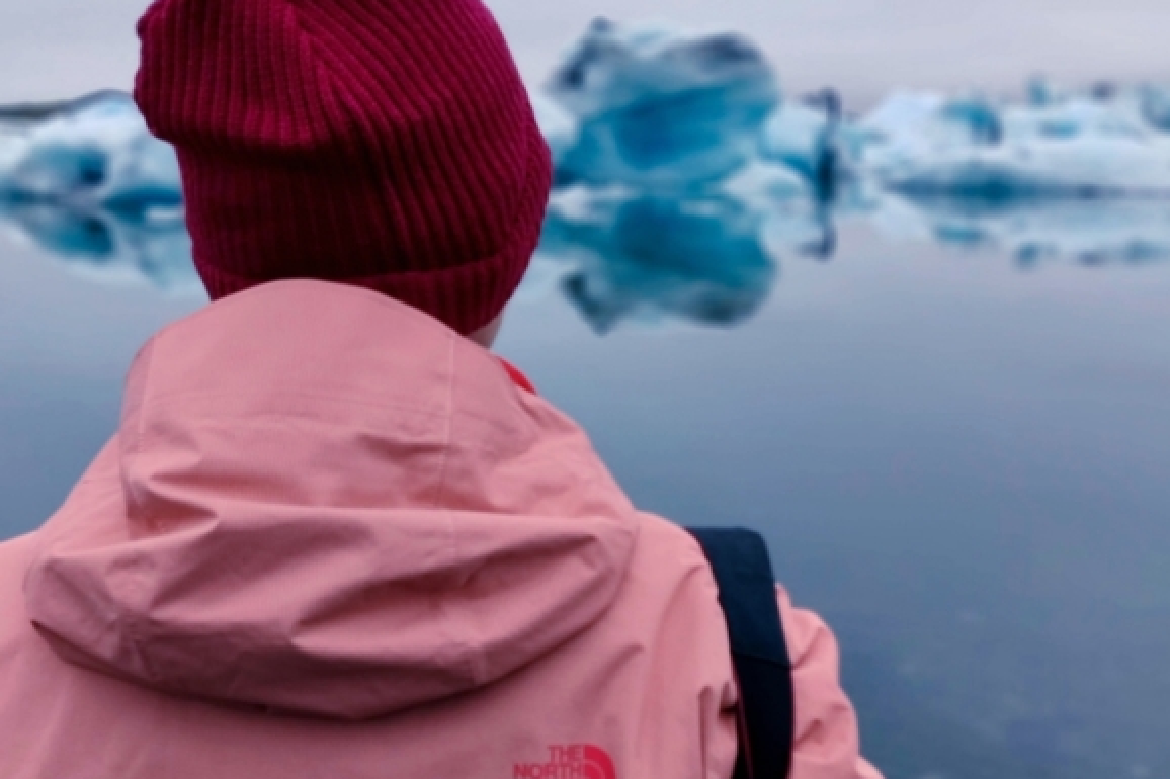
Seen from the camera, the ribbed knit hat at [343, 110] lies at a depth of 41.0 inches.
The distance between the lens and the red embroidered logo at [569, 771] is 39.8 inches.
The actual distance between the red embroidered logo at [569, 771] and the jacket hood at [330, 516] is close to 7.8 inches.
